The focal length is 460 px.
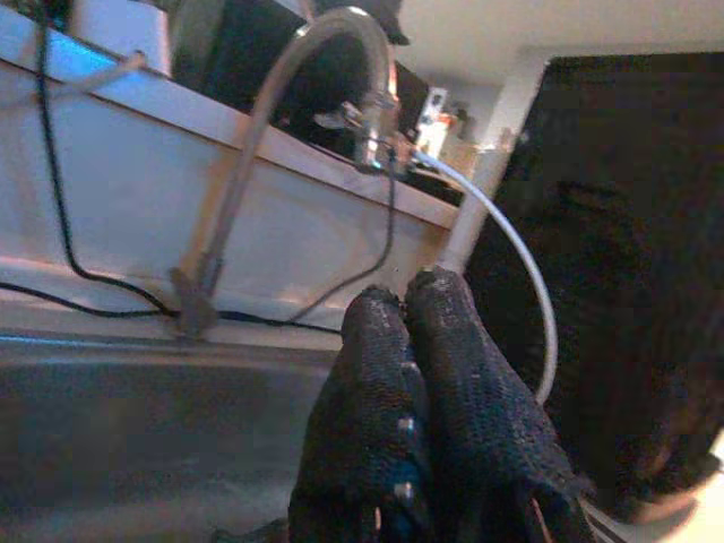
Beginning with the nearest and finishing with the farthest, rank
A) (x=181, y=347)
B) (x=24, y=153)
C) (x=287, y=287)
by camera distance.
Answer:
(x=24, y=153)
(x=181, y=347)
(x=287, y=287)

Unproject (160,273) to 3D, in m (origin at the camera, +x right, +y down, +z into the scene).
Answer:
(-0.217, -0.001, 0.483)

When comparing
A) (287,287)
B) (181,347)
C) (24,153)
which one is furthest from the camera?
(287,287)

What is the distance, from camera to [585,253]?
470 millimetres

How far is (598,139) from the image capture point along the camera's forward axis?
0.466 meters

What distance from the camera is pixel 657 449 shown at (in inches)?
17.41

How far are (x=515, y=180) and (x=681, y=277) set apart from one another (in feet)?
0.669

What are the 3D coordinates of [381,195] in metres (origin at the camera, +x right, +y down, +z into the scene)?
(0.021, -0.103, 0.604)

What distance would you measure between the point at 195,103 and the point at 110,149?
0.285ft

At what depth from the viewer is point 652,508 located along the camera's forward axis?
46.2cm

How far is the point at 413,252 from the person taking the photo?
2.389 ft

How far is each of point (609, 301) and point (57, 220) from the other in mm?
523

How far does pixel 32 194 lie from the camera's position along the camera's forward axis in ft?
1.272

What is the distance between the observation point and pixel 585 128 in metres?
0.478

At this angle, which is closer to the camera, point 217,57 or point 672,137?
point 672,137

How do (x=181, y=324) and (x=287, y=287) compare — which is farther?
(x=287, y=287)

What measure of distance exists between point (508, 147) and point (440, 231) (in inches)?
8.78

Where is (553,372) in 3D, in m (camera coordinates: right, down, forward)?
(0.180, 0.095, 0.440)

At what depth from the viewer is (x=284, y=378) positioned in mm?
516

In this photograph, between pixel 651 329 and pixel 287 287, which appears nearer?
pixel 651 329

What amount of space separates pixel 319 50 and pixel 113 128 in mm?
200

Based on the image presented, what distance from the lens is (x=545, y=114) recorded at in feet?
1.682

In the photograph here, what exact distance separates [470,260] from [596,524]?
0.318 metres
